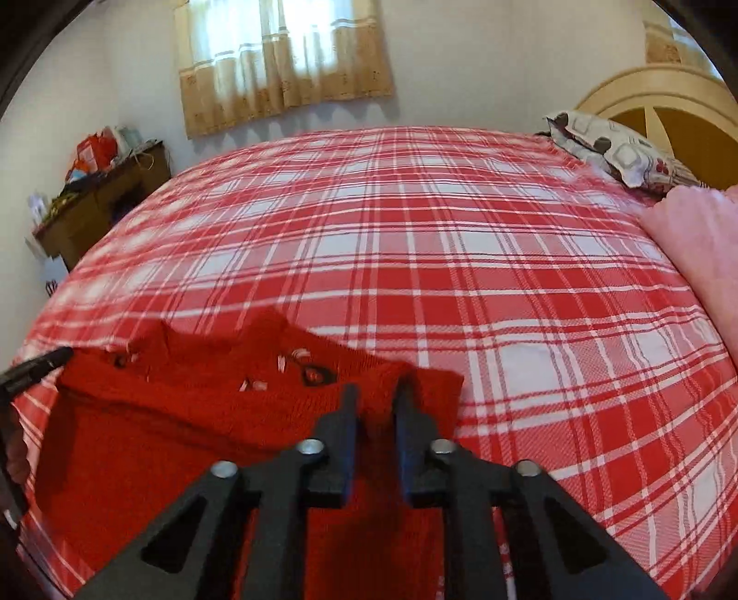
Check: the surface at (465, 356) nearer than 80 millimeters to camera?
=> no
In terms of depth, which comes first from the camera: the surface at (403, 516) or the surface at (347, 87)?
=> surface at (403, 516)
How far into the scene is the surface at (427, 433), counting from the camera (mm)? Digits only.
=> 87
